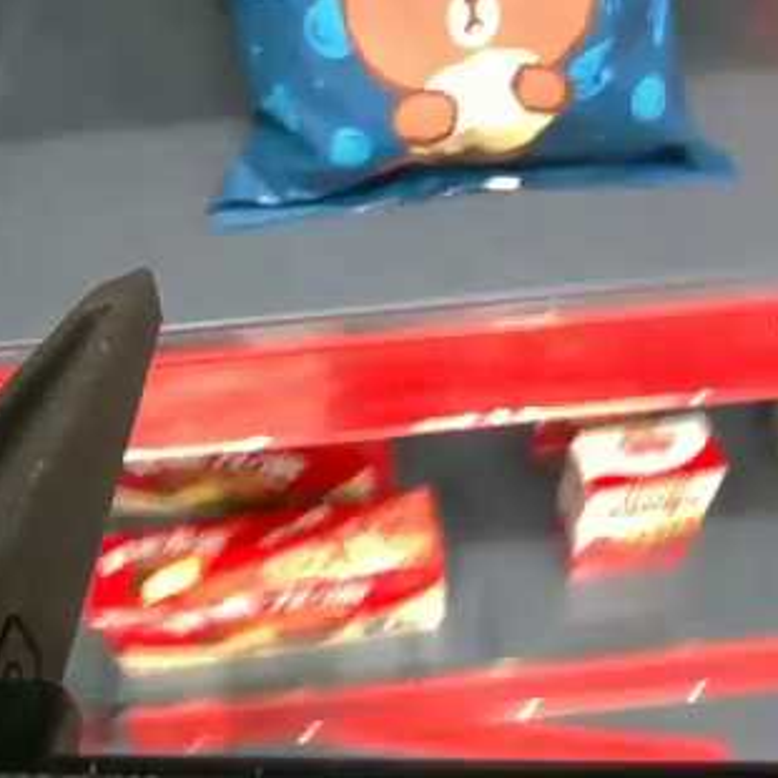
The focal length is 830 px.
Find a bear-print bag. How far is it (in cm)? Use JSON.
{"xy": [455, 13], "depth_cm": 27.4}
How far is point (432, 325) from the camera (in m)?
0.292
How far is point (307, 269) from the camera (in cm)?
30.6
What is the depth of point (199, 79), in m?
0.387
